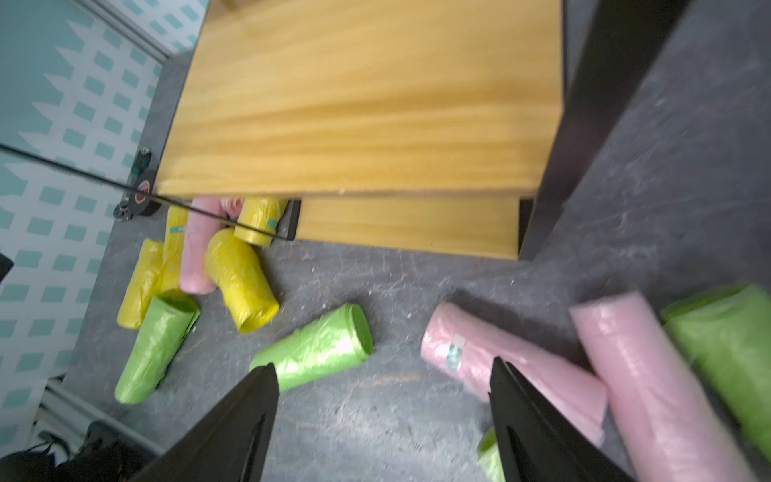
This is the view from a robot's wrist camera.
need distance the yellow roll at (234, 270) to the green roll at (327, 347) approx. 6.7 inches
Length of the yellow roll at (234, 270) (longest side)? approx. 5.4 inches
